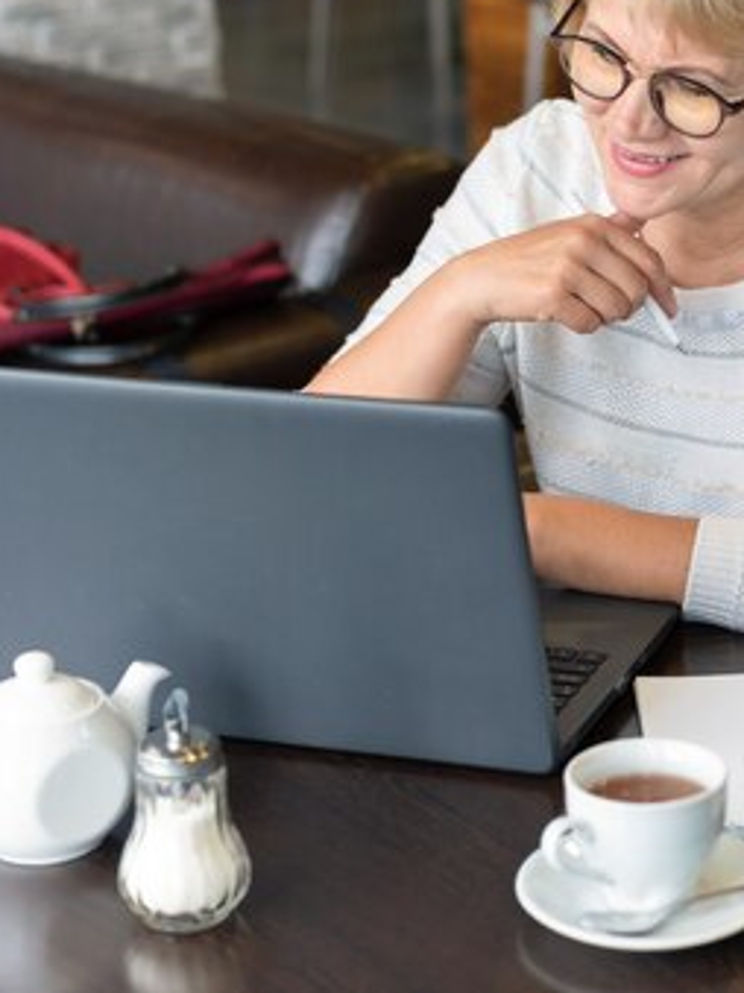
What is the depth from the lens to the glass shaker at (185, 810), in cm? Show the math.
Edges: (182, 688), (180, 934)
Actual size across the view ≈ 12.9 cm
Size in pixels = sqrt((182 - 180)^2 + (934 - 688)^2) = 246 px
Focal length ≈ 2570 px
Distance from the camera = focal length * actual size / size in pixels = 2570 * 12.9 / 246 = 134.8 cm
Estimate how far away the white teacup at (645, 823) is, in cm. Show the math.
Edges: (544, 828), (725, 827)
Actual size across the view ≈ 9.2 cm
Size in pixels = sqrt((725 - 544)^2 + (828 - 827)^2) = 181 px
Distance from the camera = focal length * actual size / size in pixels = 2570 * 9.2 / 181 = 130.6 cm
